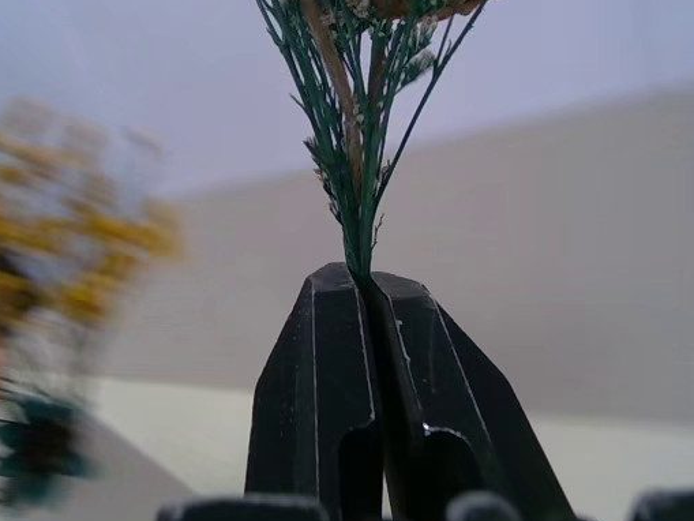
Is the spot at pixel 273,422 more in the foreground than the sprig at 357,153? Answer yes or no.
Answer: Yes.
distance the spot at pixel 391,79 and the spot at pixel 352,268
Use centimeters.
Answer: 3.5cm.
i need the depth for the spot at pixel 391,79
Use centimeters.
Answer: 9.6cm.
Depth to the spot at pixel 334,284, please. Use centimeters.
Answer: 8.6cm.
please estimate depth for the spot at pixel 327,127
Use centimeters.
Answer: 9.8cm.
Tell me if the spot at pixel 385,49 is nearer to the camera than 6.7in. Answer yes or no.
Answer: Yes.
